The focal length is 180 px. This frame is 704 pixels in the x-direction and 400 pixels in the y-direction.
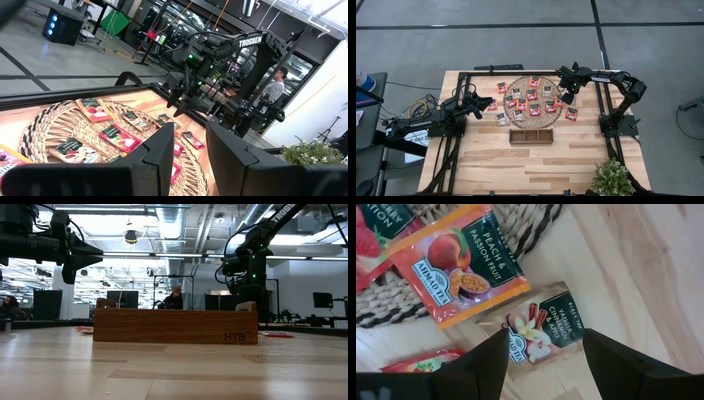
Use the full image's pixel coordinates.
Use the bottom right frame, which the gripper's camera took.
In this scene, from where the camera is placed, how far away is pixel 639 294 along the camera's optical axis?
0.480ft

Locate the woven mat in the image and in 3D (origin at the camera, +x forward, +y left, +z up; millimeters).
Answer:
(384, 304), at (135, 110, -2)

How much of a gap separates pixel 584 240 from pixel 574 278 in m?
0.029

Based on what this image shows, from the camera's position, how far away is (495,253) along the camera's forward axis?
0.398 ft

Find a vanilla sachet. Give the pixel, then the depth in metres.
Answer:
[543,329], 0.149 metres

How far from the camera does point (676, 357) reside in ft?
0.538

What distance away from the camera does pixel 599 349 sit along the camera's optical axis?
8.6cm

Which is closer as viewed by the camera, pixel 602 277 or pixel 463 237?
pixel 463 237

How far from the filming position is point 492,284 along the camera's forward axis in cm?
12.9

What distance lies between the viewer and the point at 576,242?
13.3 cm

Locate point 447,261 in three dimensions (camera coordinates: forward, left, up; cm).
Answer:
(12.2, 5.6, 2.7)

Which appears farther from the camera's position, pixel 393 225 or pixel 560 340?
pixel 560 340

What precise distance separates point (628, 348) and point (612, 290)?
0.250ft

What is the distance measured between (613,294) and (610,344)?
0.248 ft

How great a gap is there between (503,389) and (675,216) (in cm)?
19.7

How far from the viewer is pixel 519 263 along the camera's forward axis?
0.439ft

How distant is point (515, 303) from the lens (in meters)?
0.140

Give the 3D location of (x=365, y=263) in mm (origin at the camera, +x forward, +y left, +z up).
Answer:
(123, 113, 26)

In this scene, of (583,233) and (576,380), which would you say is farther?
(576,380)
